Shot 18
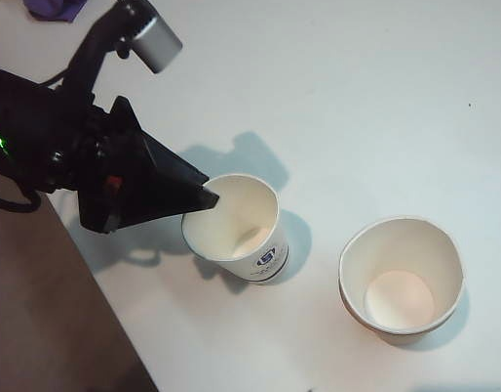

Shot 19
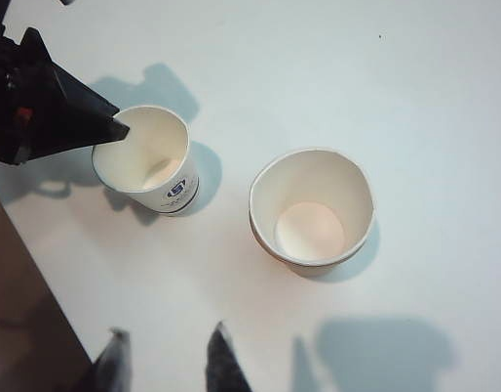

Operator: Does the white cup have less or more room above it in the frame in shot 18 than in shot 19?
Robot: more
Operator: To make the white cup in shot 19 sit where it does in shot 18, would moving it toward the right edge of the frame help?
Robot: yes
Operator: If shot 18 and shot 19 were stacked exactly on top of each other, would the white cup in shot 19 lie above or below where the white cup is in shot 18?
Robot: above
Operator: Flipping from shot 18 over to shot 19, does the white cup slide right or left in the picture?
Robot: left
